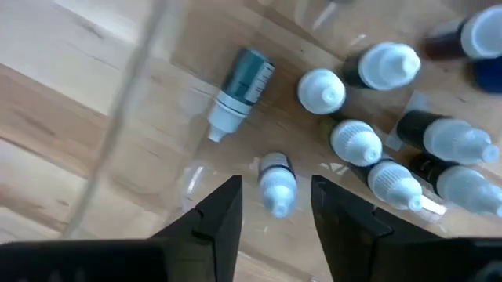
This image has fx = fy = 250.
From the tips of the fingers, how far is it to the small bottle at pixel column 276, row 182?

5 mm

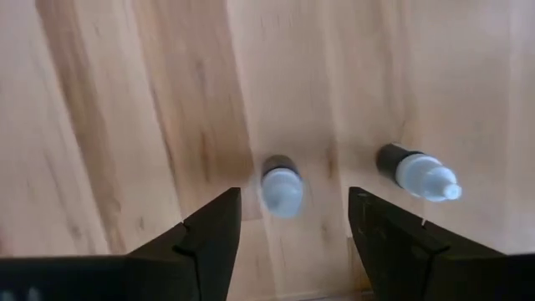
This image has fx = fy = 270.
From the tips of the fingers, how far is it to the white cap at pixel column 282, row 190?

7 mm

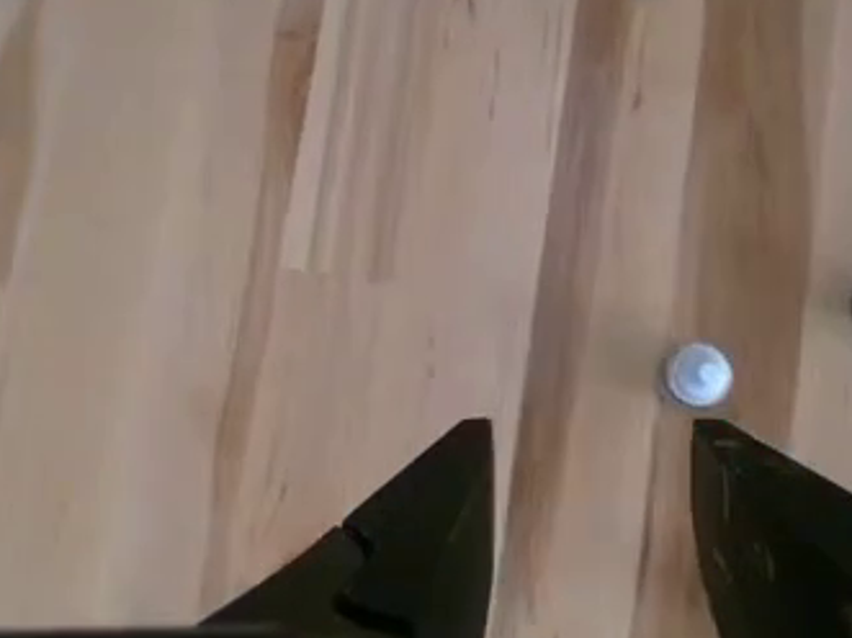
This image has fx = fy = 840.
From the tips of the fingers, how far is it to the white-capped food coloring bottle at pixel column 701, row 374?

130 mm

